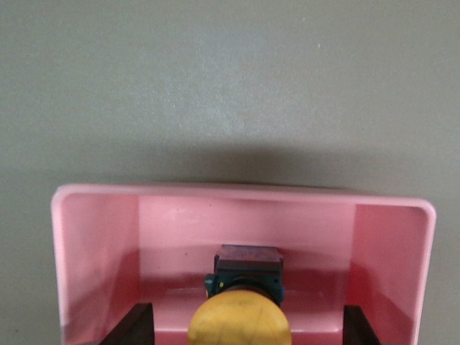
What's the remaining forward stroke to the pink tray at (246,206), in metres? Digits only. 0.031
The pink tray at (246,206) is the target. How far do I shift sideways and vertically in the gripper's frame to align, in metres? 0.005 left, 0.050 up
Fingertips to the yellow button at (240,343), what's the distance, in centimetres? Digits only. 4.9
